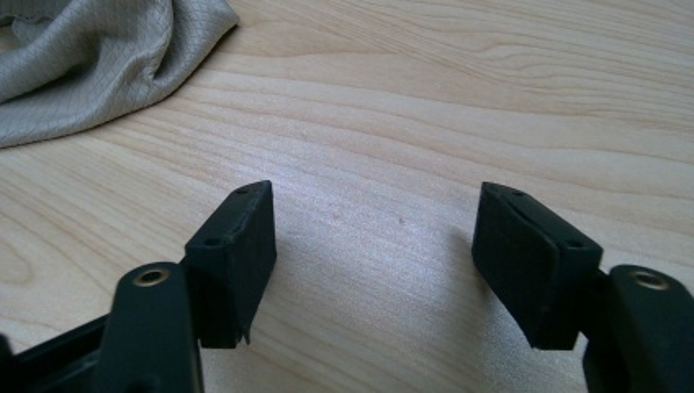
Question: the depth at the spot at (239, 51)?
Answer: 5.9 in.

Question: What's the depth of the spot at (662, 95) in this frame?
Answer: 5.4 in.

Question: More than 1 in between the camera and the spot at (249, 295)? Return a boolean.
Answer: True

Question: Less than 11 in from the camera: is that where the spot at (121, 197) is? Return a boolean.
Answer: True

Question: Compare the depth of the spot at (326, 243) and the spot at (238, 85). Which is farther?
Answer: The spot at (238, 85).

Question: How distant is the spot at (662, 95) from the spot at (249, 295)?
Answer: 6.6 in.

